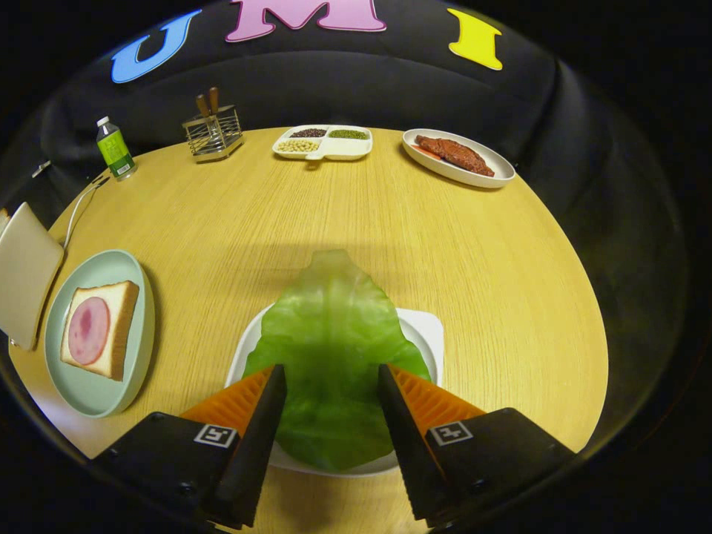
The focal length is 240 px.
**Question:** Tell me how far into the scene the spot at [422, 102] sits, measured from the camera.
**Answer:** Around 46.3 centimeters.

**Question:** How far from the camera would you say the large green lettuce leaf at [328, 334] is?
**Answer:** About 14.4 centimeters.

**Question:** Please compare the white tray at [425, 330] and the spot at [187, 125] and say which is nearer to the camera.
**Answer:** The white tray at [425, 330] is nearer the lens.

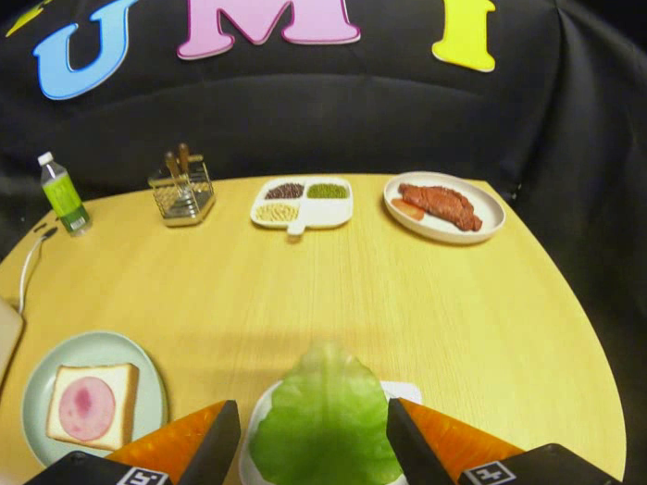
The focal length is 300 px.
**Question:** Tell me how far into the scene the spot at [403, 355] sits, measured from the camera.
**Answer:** Around 26.5 centimeters.

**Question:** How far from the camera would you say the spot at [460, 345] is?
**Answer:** About 27.0 centimeters.

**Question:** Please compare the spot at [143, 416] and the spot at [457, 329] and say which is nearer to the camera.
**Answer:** The spot at [143, 416] is nearer the lens.

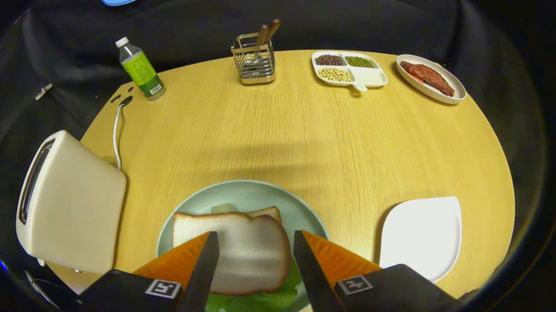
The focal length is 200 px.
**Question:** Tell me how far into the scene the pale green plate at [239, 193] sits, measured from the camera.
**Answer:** Around 24.0 centimeters.

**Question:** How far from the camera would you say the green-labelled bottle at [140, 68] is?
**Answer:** About 35.3 centimeters.

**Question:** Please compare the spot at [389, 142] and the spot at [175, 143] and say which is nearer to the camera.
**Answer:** The spot at [389, 142] is nearer the lens.

